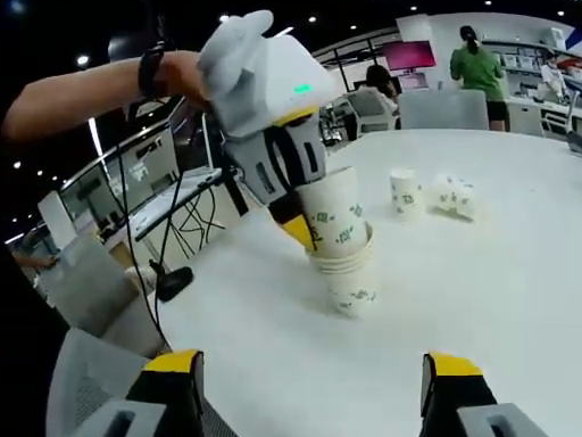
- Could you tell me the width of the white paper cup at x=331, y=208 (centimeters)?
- about 5.0 cm
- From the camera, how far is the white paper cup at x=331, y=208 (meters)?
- about 0.202 m
